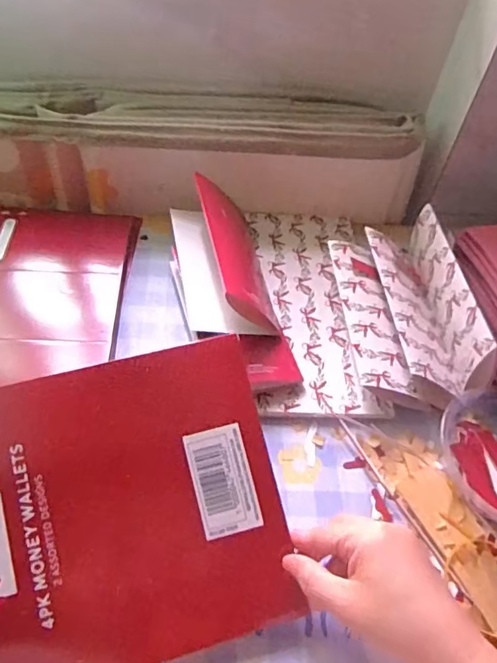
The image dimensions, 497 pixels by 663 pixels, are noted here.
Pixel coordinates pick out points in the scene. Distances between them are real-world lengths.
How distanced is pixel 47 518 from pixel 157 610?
93mm

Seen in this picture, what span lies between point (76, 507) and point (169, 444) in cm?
7.2

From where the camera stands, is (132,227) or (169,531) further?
(132,227)

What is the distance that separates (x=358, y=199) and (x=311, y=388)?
0.258m

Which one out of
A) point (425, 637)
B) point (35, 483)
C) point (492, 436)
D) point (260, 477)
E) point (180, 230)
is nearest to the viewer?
point (425, 637)

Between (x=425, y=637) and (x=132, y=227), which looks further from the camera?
(x=132, y=227)

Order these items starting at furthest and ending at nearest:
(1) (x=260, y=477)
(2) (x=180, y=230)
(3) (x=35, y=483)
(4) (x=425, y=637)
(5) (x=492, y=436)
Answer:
(2) (x=180, y=230) > (5) (x=492, y=436) > (1) (x=260, y=477) > (3) (x=35, y=483) > (4) (x=425, y=637)

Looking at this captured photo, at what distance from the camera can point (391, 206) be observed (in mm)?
616

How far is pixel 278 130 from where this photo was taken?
54.5cm

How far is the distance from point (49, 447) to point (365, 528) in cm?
20.6

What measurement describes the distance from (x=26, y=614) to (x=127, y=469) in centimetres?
10.3

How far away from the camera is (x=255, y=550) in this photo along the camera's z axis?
1.162 ft

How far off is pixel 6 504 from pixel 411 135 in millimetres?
499

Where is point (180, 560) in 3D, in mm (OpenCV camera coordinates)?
(-45, 151, 343)

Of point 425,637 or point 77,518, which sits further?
point 77,518

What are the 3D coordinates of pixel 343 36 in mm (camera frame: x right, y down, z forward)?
(158, -495, 880)

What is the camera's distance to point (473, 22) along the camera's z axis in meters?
0.522

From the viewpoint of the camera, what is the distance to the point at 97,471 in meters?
0.342

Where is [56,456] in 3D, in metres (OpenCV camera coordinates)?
(-0.127, 0.082, 0.337)

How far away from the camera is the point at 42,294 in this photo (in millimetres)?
529

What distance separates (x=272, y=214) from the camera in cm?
61.6

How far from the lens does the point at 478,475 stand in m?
0.431

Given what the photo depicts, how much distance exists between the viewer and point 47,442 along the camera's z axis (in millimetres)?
337
